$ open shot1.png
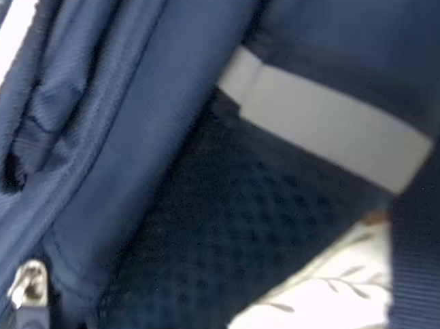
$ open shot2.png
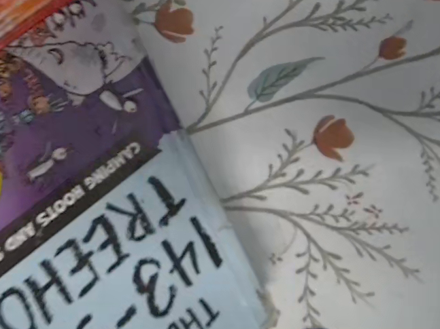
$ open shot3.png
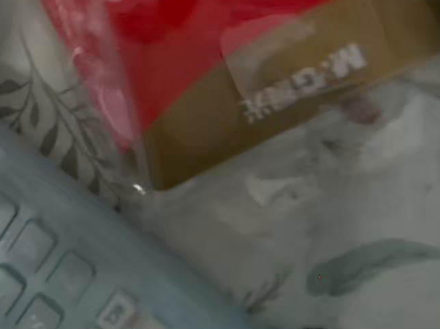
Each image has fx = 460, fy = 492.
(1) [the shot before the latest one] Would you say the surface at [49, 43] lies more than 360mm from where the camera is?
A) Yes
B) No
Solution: B)
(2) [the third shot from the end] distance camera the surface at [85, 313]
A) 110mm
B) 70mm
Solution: A)
